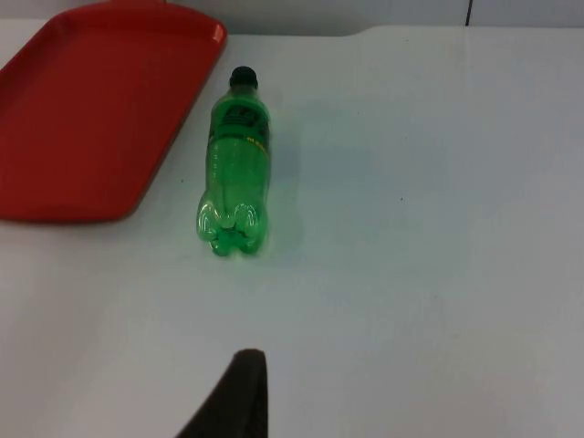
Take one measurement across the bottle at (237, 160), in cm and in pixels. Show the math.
Actual size: about 5.8 cm
Edges: (206, 160), (269, 162)
Apparent size = sqrt((269 - 206)^2 + (162 - 160)^2) = 63 px
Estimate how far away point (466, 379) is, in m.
0.41
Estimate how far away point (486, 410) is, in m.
0.39
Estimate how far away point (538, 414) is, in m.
0.39
